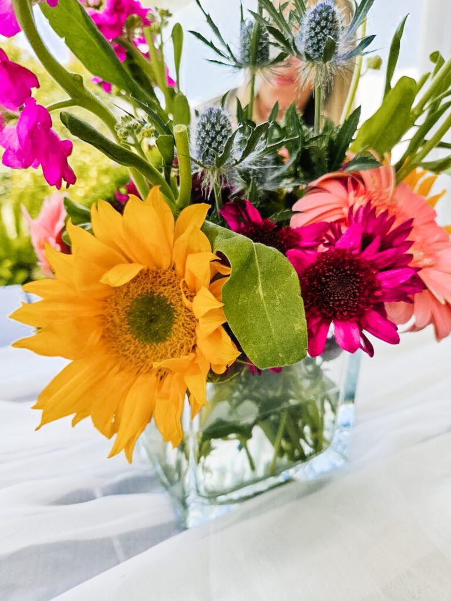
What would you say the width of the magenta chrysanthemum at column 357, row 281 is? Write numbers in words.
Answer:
seven centimetres
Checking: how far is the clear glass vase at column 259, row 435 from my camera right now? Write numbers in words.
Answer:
forty-two centimetres
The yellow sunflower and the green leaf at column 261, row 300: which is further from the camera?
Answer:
the yellow sunflower
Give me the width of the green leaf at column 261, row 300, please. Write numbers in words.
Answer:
three centimetres
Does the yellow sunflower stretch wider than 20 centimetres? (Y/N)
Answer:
N
